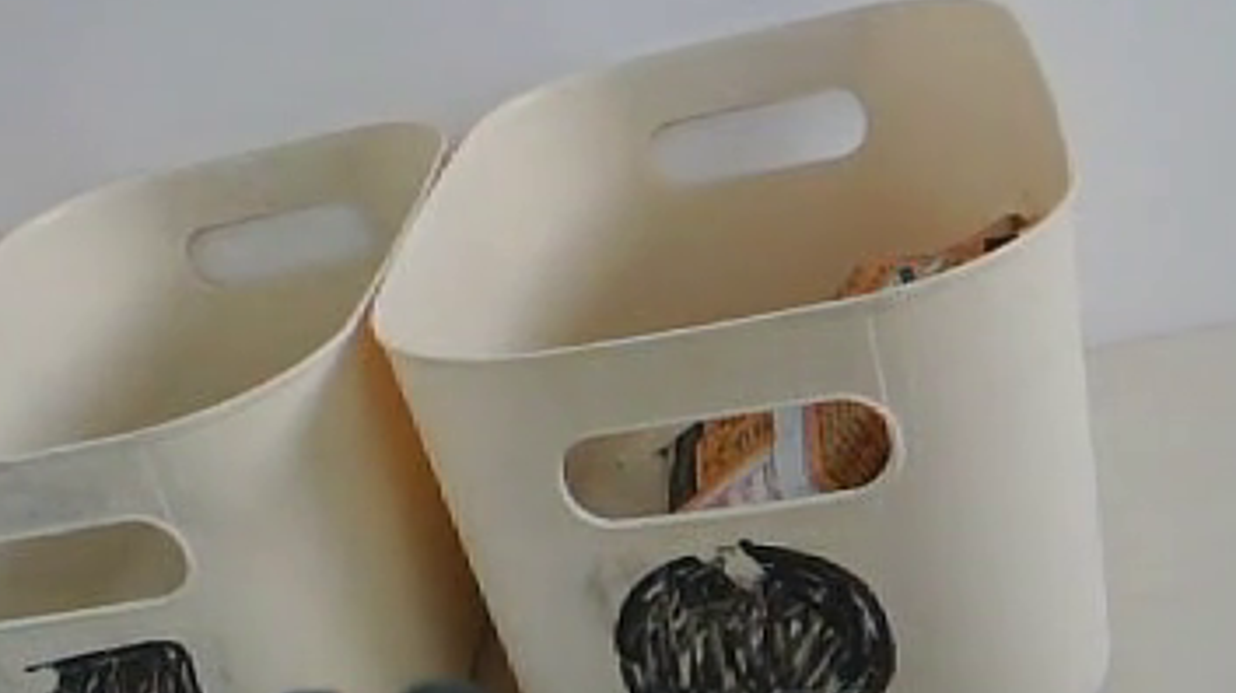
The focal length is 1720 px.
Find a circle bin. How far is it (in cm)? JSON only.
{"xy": [582, 299], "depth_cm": 63.2}
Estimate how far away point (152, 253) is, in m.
0.679
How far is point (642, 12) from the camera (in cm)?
61.0
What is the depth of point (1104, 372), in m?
0.619
